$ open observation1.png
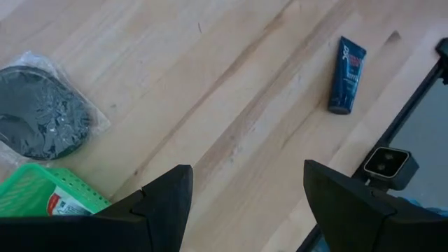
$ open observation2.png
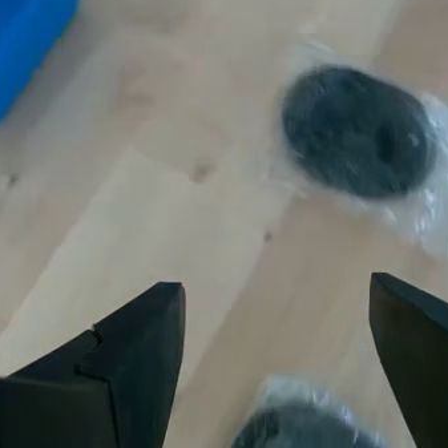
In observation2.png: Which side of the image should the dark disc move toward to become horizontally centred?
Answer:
left
